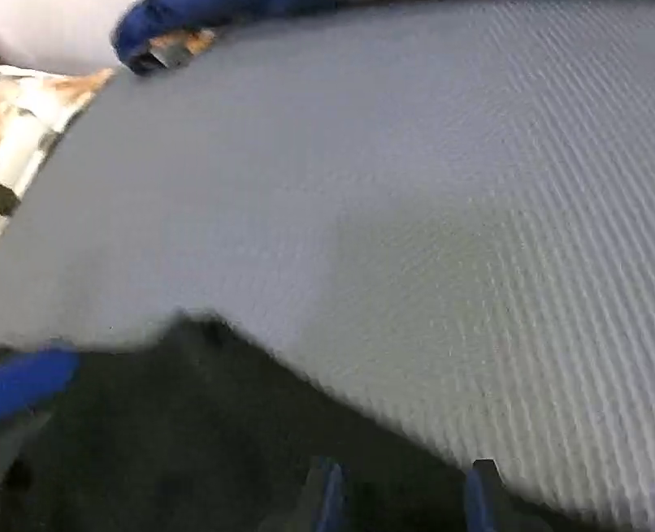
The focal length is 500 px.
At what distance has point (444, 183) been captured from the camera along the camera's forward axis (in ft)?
0.715

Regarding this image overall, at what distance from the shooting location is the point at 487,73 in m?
0.250

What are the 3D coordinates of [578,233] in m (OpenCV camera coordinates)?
(0.094, -0.015, 0.173)

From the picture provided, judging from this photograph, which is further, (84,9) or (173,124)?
(84,9)

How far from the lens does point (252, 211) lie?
27.4 centimetres

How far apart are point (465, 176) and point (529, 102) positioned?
56 millimetres

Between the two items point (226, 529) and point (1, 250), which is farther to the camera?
point (1, 250)

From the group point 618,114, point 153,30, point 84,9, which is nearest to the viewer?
point 618,114

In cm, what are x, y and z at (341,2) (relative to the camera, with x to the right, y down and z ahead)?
(0.4, -21.7, 37.2)

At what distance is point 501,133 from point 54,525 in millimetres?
299

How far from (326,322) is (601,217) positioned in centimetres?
11.9

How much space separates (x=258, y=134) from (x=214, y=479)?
214 mm

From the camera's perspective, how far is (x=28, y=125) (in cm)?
55.6

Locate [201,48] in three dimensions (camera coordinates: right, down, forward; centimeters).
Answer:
(-13.4, -22.7, 47.5)

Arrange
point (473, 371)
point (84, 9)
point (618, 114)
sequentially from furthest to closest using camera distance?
1. point (84, 9)
2. point (618, 114)
3. point (473, 371)

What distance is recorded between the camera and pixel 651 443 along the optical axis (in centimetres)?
12.1

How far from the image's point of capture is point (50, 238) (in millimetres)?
420

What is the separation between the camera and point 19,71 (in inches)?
25.54

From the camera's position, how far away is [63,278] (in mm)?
359

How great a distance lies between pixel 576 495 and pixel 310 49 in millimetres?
342

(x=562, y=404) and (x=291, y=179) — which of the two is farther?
(x=291, y=179)

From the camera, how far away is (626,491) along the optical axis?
0.117m

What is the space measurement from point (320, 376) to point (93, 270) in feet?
0.738
